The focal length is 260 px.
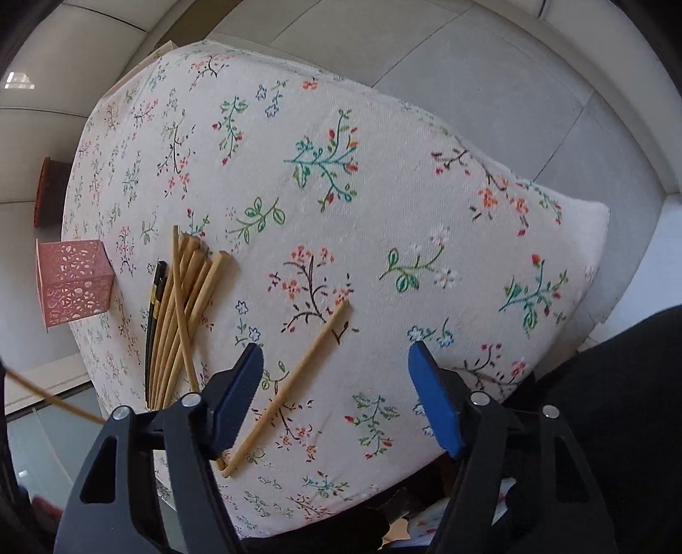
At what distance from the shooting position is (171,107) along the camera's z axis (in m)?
0.166

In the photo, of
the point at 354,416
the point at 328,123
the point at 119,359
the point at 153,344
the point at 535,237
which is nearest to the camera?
the point at 535,237

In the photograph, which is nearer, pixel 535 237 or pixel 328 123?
pixel 535 237

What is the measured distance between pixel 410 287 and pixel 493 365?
6.4 centimetres

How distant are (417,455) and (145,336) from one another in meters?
0.264

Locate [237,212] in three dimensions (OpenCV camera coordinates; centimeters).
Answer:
(-6.3, -4.3, 15.3)

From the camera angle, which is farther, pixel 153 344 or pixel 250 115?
pixel 153 344

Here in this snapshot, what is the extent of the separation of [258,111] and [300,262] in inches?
4.13

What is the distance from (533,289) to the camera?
0.105 m

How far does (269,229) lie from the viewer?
0.147m

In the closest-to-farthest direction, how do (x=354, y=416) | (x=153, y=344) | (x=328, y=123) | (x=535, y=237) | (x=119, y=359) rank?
(x=535, y=237), (x=328, y=123), (x=354, y=416), (x=153, y=344), (x=119, y=359)

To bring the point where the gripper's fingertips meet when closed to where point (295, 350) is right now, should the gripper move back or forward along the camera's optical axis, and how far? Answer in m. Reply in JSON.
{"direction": "forward", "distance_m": 0.024}

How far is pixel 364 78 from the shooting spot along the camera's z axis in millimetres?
353

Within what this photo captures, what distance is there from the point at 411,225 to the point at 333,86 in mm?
97

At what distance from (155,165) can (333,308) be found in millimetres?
204

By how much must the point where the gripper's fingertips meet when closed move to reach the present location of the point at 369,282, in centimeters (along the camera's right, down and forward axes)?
(1.5, -3.6, 0.4)

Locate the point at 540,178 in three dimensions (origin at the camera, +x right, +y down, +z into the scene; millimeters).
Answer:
(317, -160, 293)

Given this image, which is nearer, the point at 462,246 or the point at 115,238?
the point at 462,246

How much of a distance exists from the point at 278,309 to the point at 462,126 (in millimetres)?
385

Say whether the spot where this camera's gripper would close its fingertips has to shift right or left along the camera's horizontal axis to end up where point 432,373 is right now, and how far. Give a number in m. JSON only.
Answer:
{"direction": "right", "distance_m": 0.034}

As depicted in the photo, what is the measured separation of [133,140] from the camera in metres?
0.191

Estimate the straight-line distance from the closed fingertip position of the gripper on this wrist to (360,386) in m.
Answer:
0.030

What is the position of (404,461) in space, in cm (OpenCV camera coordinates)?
(4.5, 12.0, 14.1)

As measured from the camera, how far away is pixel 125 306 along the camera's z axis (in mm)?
221

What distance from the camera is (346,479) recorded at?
15.8 centimetres

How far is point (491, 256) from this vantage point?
0.364 feet

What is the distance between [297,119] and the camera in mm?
132
